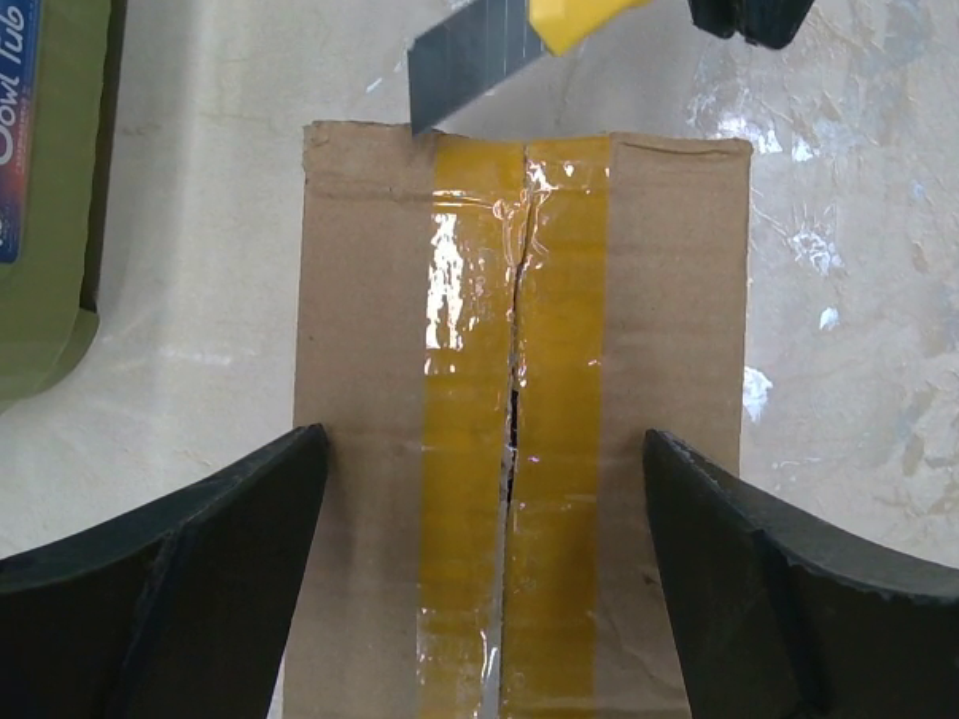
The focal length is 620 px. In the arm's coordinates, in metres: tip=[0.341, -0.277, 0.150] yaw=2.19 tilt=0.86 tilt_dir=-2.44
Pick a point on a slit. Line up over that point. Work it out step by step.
Slit: pixel (511, 417)
Spot straight below the gripper: (483, 444)
Offset right in the image ≈ 0.007 m
Offset up in the image ≈ 0.006 m
Image right, in the arm's axes = (cos(yaw), sin(yaw)) = (cos(2.19), sin(2.19)) = (-0.580, 0.814)
Image up, in the arm's axes = (-sin(yaw), cos(yaw)) = (-0.814, -0.580)
Move = offset right × image right + offset up × image up = 0.007 × (-0.580, 0.814) + 0.006 × (-0.814, -0.580) = (-0.009, 0.002) m
New position = tip + move = (0.341, -0.277) + (-0.009, 0.002) = (0.332, -0.275) m
Distance to move = √((-0.009)² + 0.002²) = 0.009 m
Lined up to begin with (within 0.02 m)? 0.009 < 0.02, so yes
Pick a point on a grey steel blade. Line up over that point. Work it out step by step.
Grey steel blade: pixel (468, 67)
Spot straight below the gripper: (483, 444)
Offset right in the image ≈ -0.002 m
Offset up in the image ≈ 0.085 m
Image right, in the arm's axes = (cos(yaw), sin(yaw)) = (cos(2.19), sin(2.19)) = (-0.580, 0.814)
Image up, in the arm's axes = (-sin(yaw), cos(yaw)) = (-0.814, -0.580)
Move = offset right × image right + offset up × image up = -0.002 × (-0.580, 0.814) + 0.085 × (-0.814, -0.580) = (-0.068, -0.051) m
New position = tip + move = (0.341, -0.277) + (-0.068, -0.051) = (0.273, -0.328) m
Distance to move = √((-0.068)² + (-0.051)²) = 0.085 m
Lined up to begin with (within 0.02 m)? 0.085 ≥ 0.02, so no
